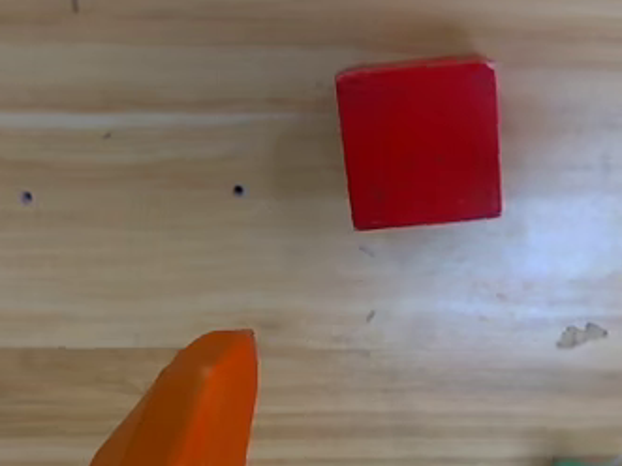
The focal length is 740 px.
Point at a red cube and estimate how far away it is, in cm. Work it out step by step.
Position in the image: (419, 121)
Edges: (414, 63), (428, 222)
Size in pixels = sqrt((428 - 414)^2 + (222 - 63)^2) = 160 px
Physical size: about 4.0 cm
Depth = focal length * physical size / size in pixels = 740 * 4.0 / 160 = 18.5 cm
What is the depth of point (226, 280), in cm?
24.4
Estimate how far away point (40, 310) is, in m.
0.25
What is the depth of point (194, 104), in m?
0.22
